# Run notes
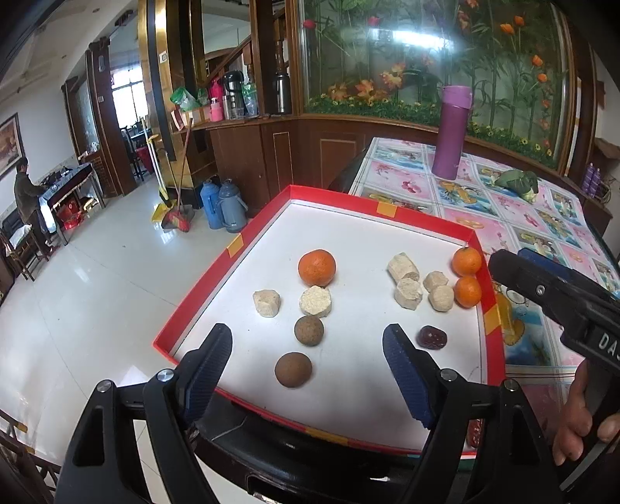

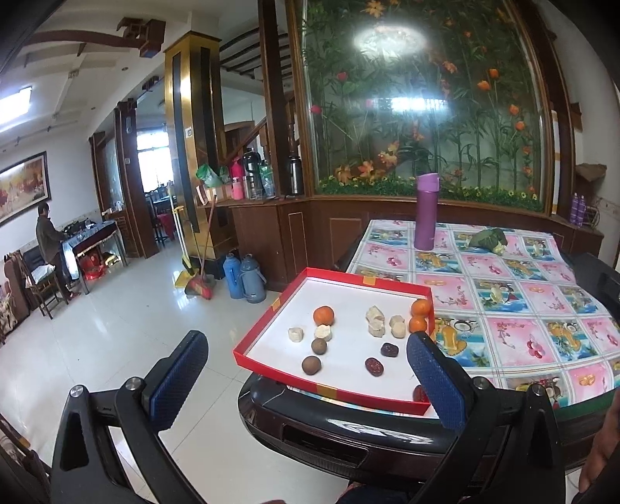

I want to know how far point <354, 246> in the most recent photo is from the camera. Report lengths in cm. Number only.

73.2

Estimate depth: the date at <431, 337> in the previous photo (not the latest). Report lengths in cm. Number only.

16.6

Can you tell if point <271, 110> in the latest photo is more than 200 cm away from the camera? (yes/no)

No

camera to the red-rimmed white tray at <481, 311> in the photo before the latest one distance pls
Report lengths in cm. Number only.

19.2

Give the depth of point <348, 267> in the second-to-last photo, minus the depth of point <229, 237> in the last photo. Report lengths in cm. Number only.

-205.4

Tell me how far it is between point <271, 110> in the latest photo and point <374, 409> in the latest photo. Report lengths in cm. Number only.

182.5

